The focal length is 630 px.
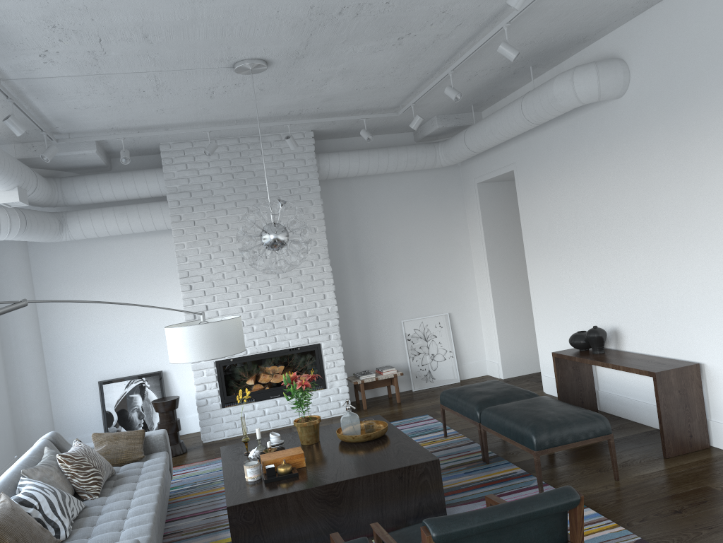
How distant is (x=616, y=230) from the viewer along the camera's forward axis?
5279mm

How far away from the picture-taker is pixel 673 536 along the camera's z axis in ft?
11.0

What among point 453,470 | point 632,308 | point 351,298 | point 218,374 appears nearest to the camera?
point 453,470

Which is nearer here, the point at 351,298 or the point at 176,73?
the point at 176,73

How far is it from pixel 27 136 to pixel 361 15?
3493 millimetres

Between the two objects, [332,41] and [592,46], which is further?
[592,46]

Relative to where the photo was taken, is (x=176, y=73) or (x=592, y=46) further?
(x=592, y=46)

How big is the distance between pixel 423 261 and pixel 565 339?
2.25 m

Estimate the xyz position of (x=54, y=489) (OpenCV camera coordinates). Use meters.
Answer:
(-1.82, 1.29, 3.71)

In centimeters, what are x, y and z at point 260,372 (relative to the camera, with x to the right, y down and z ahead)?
(-110, 110, 685)

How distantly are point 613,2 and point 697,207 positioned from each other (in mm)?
1547

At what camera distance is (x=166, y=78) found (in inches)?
182

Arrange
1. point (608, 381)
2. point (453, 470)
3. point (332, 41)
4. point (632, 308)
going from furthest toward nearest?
point (608, 381), point (632, 308), point (453, 470), point (332, 41)

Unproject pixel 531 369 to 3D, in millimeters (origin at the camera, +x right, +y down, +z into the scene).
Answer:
(2131, 1227, 7858)

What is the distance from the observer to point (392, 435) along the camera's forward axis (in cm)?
453

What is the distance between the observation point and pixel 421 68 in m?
5.27

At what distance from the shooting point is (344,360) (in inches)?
302

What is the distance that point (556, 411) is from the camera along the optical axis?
4.31 metres

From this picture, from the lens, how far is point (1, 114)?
494 cm

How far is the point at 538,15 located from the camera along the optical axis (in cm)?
440

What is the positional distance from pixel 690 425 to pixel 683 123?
84.9 inches

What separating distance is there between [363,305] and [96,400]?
325 centimetres

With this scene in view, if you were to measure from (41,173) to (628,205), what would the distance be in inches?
224
